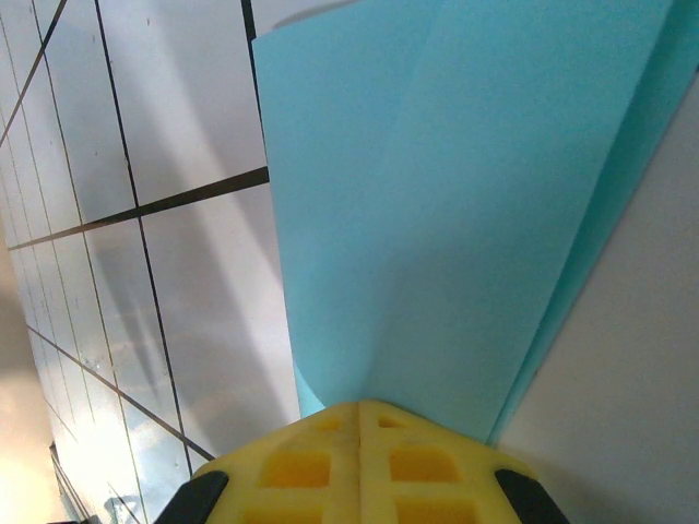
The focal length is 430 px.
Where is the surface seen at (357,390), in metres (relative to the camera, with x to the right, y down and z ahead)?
(0.002, 0.026, 0.092)

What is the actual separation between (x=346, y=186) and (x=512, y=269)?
3.5cm

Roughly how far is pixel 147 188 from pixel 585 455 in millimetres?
161

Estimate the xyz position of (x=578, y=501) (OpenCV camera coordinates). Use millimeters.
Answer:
(34, 35, 64)

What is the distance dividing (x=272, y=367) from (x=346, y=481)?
0.063m

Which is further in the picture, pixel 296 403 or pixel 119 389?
pixel 119 389

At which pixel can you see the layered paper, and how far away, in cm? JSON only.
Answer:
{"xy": [459, 197], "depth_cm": 6.6}

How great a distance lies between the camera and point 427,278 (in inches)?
2.87

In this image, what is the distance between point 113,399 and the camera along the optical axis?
27.4 centimetres

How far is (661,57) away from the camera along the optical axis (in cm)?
4.6

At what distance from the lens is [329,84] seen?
3.13 inches

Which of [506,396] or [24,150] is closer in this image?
[506,396]

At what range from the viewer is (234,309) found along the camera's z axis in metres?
0.131

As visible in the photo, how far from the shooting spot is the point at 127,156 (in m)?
0.174

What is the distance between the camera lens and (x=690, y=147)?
0.047 m

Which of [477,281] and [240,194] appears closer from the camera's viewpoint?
[477,281]

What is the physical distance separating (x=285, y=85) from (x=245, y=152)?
2.7 centimetres

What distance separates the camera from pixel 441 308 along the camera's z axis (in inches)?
2.85
